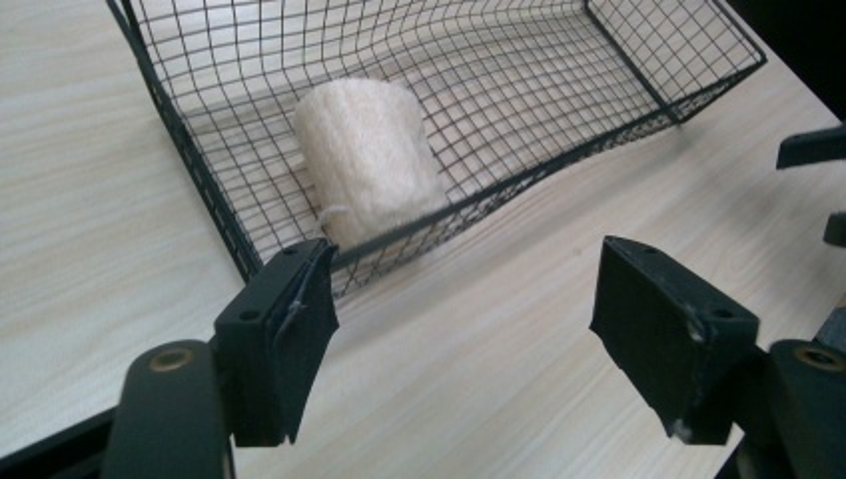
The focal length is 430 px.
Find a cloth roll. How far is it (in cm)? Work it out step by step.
Location: (370, 158)
Endpoints: (311, 176), (426, 136)
Size in pixels = √((426 - 311)² + (176 - 136)²) = 122 px
True size ≈ 5.9 cm
Distance = focal length · true size / size in pixels = 430 · 5.9 / 122 = 20.8 cm
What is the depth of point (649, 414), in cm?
25.9
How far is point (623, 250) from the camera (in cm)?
9.2
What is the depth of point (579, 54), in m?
0.370
